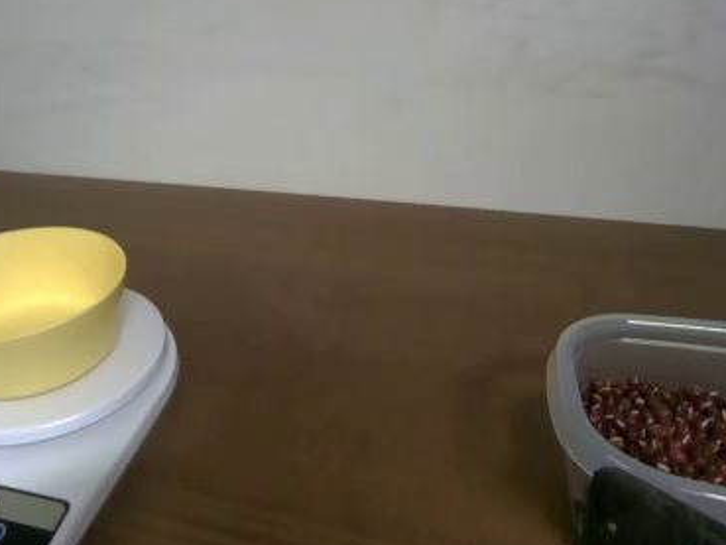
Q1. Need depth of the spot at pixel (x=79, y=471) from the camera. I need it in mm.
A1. 290 millimeters

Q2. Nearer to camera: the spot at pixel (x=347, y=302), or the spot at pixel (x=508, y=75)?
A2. the spot at pixel (x=347, y=302)

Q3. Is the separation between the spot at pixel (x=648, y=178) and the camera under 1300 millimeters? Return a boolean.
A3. true

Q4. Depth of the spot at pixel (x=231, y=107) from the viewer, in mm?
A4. 615 millimeters

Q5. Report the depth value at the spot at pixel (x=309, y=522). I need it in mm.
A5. 302 millimeters

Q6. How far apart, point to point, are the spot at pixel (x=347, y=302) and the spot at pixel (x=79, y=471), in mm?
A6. 232 millimeters

